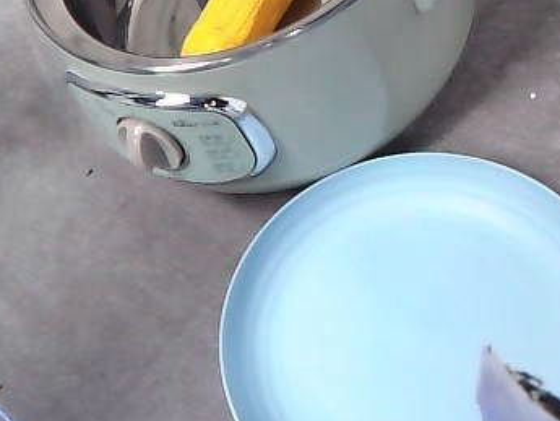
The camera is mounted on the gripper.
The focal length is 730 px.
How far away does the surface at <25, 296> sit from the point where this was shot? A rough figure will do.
approximately 47 cm
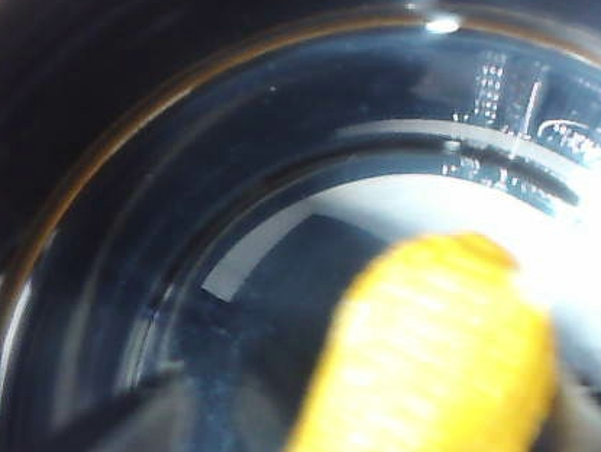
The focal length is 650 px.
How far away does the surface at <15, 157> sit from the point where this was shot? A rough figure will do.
approximately 14 cm
